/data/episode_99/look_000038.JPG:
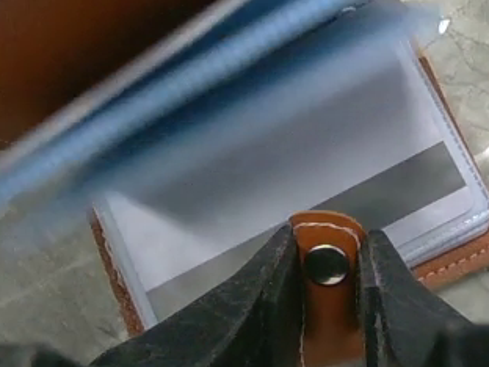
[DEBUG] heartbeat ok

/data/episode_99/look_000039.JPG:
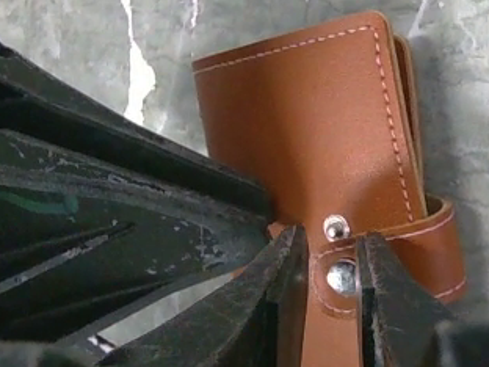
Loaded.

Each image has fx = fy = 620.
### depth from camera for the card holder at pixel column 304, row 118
The z-distance from the camera to the card holder at pixel column 304, row 118 is 0.159 m.

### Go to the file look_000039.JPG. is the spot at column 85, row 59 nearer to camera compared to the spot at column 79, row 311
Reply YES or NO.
NO

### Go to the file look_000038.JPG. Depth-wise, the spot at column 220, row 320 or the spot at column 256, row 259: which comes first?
Between the spot at column 220, row 320 and the spot at column 256, row 259, the one closer to the camera is the spot at column 220, row 320.

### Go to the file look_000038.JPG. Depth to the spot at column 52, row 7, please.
Relative to the camera, the spot at column 52, row 7 sits at a depth of 0.107 m.

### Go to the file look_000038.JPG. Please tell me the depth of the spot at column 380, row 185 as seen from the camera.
From the lens, the spot at column 380, row 185 is about 0.151 m away.

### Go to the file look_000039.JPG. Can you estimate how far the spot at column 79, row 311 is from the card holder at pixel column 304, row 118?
The direct distance between the card holder at pixel column 304, row 118 and the spot at column 79, row 311 works out to 0.075 m.

